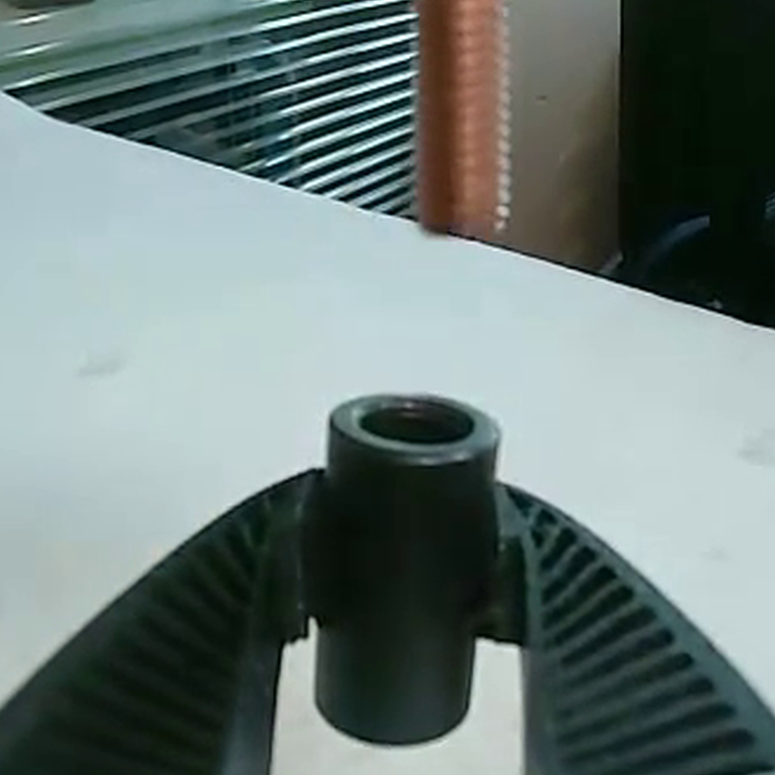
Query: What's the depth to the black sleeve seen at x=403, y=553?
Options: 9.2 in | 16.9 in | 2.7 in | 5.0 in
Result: 5.0 in
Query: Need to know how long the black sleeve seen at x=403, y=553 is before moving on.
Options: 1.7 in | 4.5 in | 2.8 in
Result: 1.7 in
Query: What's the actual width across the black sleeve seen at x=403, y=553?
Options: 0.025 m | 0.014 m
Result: 0.025 m
